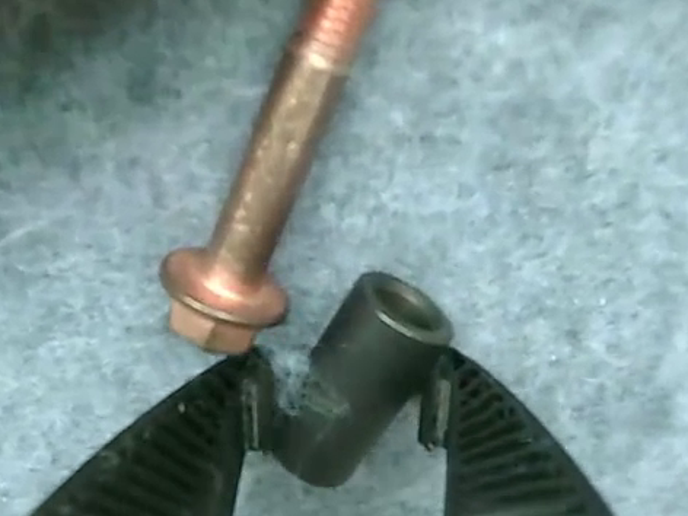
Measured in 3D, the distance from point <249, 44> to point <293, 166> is 0.7 inches.
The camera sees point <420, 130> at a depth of 3.9 inches.
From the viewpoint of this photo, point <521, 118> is 3.9 inches away.
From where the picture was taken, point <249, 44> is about 3.6 inches away.
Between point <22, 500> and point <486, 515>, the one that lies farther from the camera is point <22, 500>.
